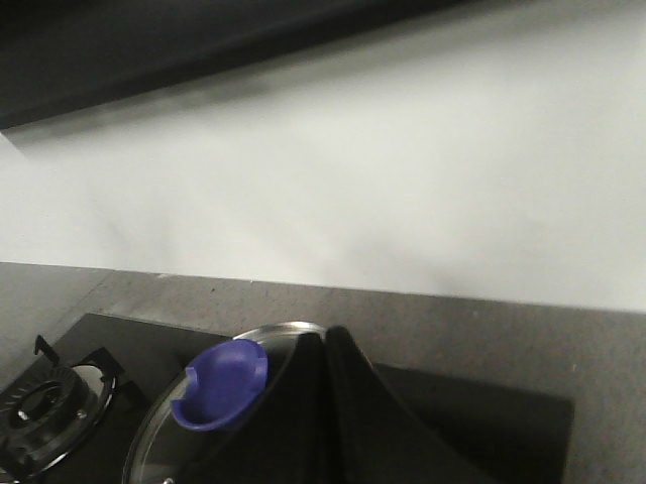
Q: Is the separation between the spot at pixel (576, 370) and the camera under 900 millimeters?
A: yep
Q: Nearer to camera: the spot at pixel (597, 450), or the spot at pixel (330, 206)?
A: the spot at pixel (597, 450)
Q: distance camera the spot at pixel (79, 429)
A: 583 millimeters
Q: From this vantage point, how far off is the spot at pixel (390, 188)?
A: 483 millimeters
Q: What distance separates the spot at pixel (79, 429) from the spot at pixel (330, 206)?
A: 395 millimeters
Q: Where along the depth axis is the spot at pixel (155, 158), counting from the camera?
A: 579 millimeters
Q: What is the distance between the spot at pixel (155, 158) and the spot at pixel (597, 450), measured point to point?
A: 516 millimeters
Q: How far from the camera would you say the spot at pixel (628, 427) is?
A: 379 millimeters
